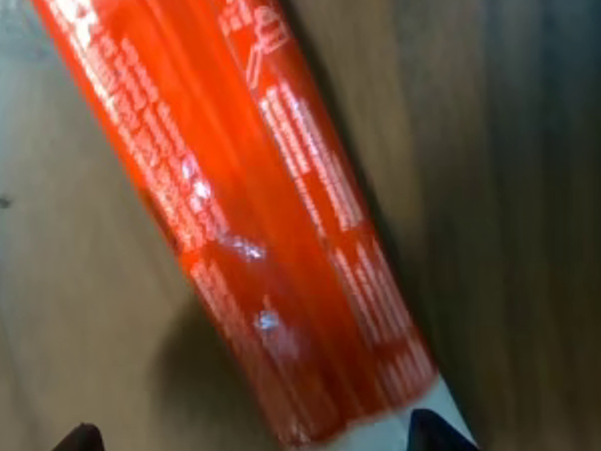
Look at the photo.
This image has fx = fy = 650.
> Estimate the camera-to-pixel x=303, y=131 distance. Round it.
10 cm
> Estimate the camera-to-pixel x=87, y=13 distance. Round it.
8 cm
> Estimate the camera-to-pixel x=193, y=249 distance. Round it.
10 cm
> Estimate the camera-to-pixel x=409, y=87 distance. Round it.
10 cm
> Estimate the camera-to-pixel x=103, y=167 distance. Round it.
10 cm
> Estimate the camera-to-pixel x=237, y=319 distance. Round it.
10 cm
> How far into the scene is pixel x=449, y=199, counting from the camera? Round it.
11 cm
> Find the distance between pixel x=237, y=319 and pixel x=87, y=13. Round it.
5 cm
